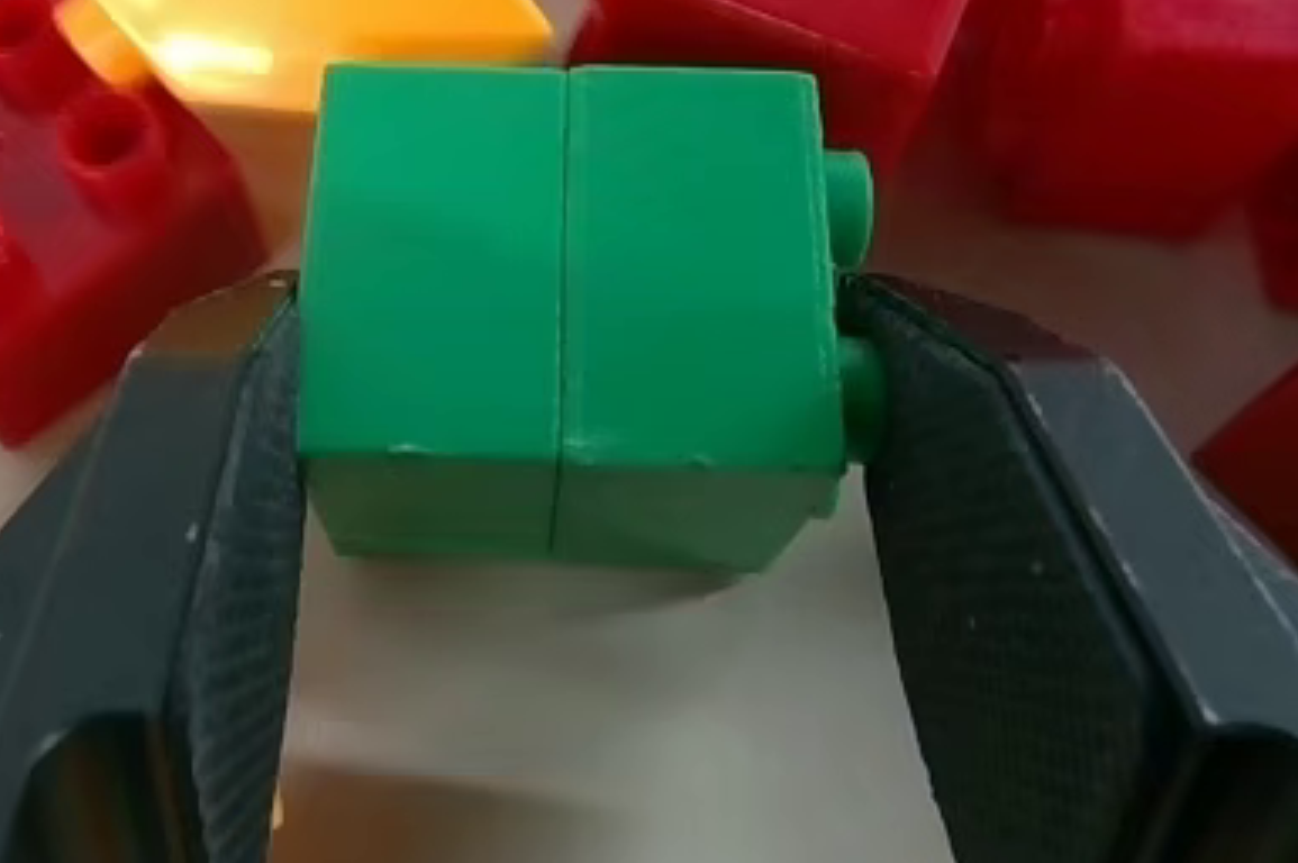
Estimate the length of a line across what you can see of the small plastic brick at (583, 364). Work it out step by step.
Physical span: about 3.9 cm
Endpoints: (580, 565), (589, 69)
Apparent span = sqrt((589 - 580)^2 + (565 - 69)^2) = 496 px
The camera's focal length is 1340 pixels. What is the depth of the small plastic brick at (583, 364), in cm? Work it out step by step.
Distance = focal length * physical span / apparent span = 1340 * 3.9 / 496 = 10.5 cm
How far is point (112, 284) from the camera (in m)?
0.111
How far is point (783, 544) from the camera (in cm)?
10.0
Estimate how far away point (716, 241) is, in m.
0.099
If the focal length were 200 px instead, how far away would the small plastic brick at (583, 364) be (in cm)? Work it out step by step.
Distance = focal length * physical span / apparent span = 200 * 3.9 / 496 = 1.6 cm
